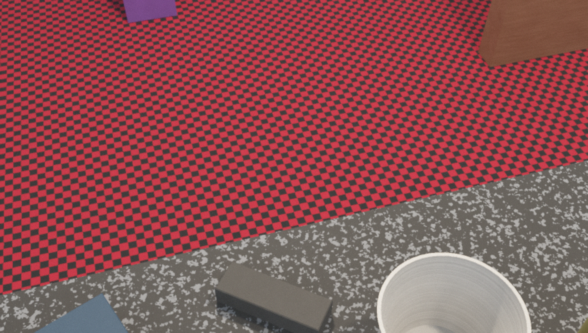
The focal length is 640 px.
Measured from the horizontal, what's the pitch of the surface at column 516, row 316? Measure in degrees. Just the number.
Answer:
79
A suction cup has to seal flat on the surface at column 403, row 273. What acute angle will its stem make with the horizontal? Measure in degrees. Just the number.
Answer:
10
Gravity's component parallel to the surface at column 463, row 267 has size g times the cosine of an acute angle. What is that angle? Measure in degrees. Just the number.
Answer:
10
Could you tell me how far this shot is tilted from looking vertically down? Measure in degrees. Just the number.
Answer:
42
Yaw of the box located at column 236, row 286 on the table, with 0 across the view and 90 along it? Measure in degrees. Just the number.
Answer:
24
